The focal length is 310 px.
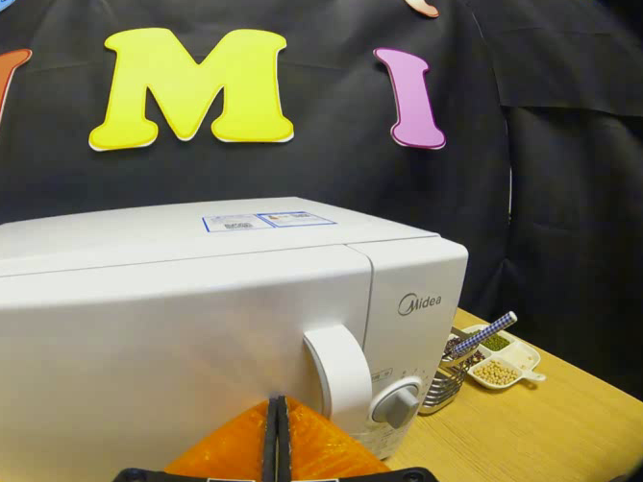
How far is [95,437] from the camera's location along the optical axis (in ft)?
0.29

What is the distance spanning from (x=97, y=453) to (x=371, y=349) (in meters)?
0.16

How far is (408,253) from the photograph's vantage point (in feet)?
0.48

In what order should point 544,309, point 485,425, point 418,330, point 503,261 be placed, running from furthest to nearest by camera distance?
1. point 503,261
2. point 544,309
3. point 485,425
4. point 418,330

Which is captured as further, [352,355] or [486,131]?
[486,131]

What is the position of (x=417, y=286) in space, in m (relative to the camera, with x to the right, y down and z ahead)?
(0.049, 0.025, 0.148)

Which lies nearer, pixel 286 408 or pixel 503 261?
pixel 286 408

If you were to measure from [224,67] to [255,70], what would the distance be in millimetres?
59

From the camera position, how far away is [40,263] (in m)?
0.10

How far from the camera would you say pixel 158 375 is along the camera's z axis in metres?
0.10

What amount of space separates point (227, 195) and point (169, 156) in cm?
12.5

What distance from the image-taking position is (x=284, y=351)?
0.401 ft

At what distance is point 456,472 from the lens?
205mm

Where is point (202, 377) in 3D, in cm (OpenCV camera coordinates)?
(-4.8, 6.4, 10.8)

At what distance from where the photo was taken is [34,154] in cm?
30.7

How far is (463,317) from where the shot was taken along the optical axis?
56.9 cm

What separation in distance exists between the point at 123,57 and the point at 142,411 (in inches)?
23.17

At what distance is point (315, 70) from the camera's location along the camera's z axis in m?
0.54

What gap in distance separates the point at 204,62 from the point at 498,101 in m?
0.88

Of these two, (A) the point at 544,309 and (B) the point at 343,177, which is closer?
(B) the point at 343,177

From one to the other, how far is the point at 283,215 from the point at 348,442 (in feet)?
0.60

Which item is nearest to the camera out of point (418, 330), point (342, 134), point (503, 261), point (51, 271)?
point (51, 271)

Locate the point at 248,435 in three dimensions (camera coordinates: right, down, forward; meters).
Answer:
(-0.026, 0.084, 0.093)
